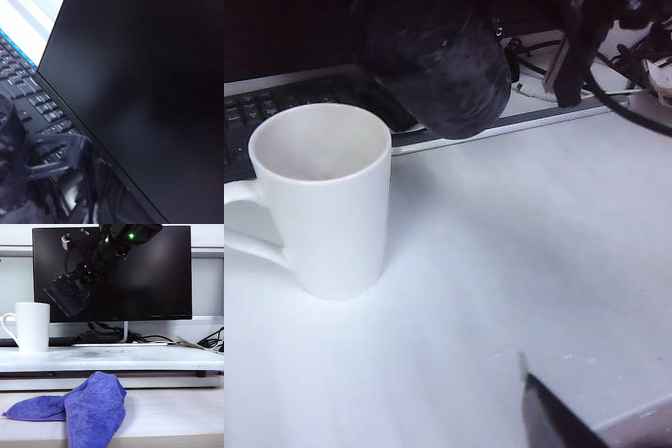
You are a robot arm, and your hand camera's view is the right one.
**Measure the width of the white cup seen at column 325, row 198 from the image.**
~10.3 cm

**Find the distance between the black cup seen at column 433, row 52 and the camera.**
~22.9 cm

